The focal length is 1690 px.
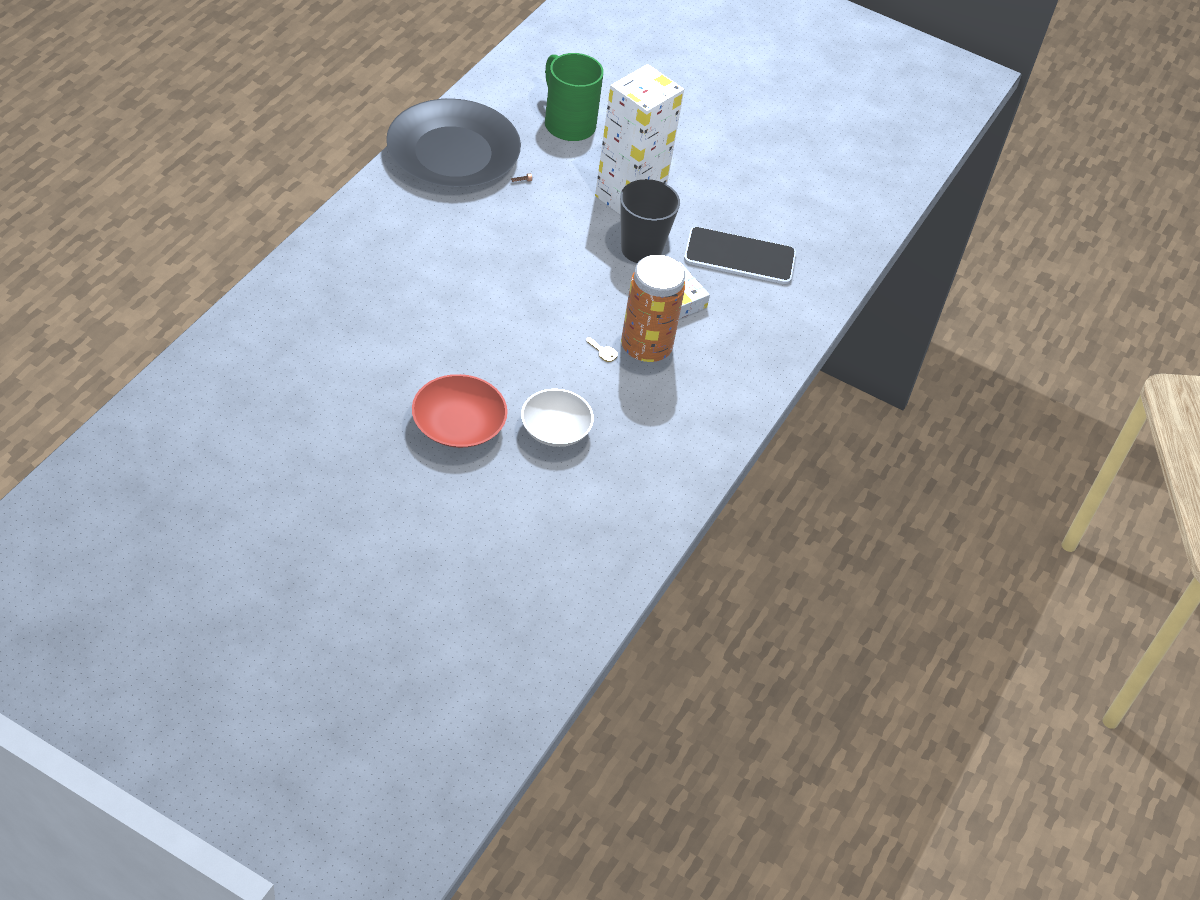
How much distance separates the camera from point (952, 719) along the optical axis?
9.570ft

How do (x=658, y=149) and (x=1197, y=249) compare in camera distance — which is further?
(x=1197, y=249)

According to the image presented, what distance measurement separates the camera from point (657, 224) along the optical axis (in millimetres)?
2289

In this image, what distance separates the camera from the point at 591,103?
2468 mm

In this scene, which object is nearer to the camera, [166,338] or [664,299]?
[664,299]

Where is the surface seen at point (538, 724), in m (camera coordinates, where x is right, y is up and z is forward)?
(-0.068, -0.304, 1.874)

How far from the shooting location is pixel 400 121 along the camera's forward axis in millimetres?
2469

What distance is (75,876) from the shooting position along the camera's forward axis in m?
1.34

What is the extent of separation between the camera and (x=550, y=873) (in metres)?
2.66

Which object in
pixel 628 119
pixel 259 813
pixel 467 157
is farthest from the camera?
pixel 467 157

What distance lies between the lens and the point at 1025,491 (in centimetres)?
326.6

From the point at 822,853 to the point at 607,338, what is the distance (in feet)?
3.25

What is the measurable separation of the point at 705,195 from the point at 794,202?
5.19 inches

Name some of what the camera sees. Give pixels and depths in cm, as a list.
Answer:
- bowl [459,410]: 214.8 cm
- jar [653,308]: 215.7 cm

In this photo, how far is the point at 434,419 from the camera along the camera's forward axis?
2.13 m

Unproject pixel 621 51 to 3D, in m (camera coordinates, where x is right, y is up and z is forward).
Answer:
(0.034, 0.627, 2.661)

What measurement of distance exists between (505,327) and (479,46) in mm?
1887

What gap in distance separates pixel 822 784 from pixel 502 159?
115.8cm
